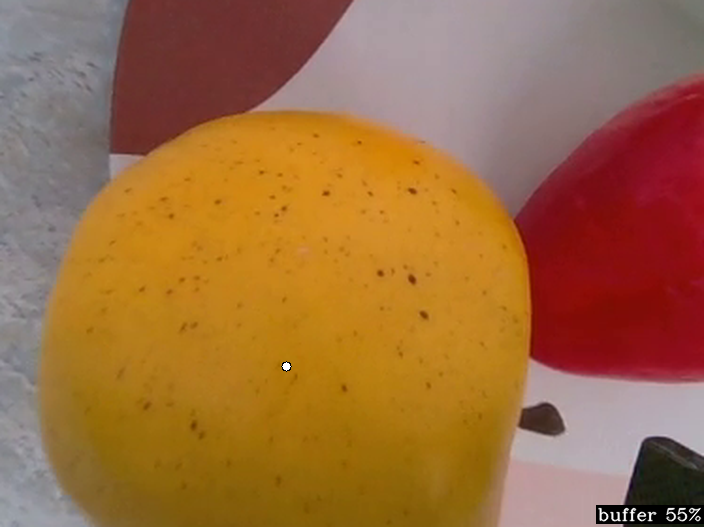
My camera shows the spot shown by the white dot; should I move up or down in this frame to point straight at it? up
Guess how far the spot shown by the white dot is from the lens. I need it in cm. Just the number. 9
